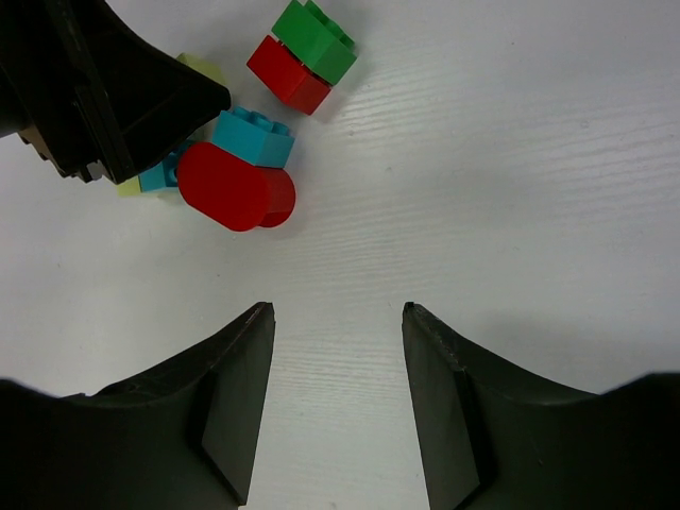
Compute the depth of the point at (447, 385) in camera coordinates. Approx. 0.084 meters.
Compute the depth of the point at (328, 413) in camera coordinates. Approx. 0.258 meters.
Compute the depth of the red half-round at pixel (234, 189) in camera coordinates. Approx. 0.225 meters.
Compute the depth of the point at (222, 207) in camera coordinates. Approx. 0.230 meters.
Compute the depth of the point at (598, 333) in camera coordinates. Approx. 0.197 meters.
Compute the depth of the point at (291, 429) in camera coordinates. Approx. 0.269 meters.
